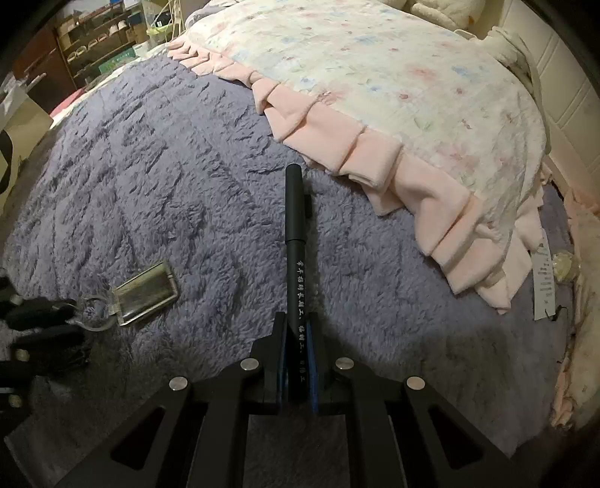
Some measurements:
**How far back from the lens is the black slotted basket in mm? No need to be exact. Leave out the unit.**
Can't see any black slotted basket.

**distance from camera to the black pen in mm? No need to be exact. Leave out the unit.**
123

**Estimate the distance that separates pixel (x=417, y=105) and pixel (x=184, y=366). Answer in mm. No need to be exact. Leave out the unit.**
216

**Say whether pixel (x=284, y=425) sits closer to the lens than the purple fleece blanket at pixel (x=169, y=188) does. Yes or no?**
Yes.

